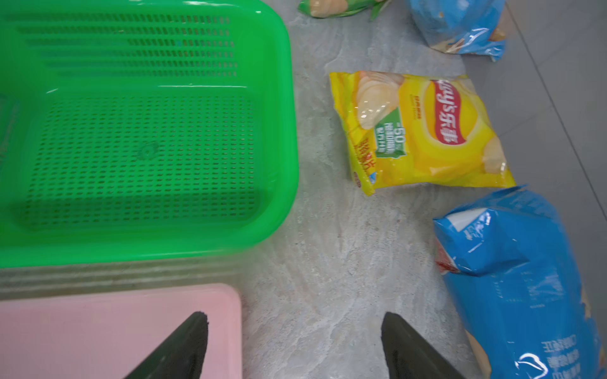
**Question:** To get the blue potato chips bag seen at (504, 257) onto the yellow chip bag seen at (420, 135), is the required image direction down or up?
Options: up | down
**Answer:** up

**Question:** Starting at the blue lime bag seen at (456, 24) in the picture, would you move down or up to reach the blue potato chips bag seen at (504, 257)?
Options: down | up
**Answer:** down

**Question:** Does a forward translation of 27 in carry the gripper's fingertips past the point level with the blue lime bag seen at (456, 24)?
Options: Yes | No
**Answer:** Yes

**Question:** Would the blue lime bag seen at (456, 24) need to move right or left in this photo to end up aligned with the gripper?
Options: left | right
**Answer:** left

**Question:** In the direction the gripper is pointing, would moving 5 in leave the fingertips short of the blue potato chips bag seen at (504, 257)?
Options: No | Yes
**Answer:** No

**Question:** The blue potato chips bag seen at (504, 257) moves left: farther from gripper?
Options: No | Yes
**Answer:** No

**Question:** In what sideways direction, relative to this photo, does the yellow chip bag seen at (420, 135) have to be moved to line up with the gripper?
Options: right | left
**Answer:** left

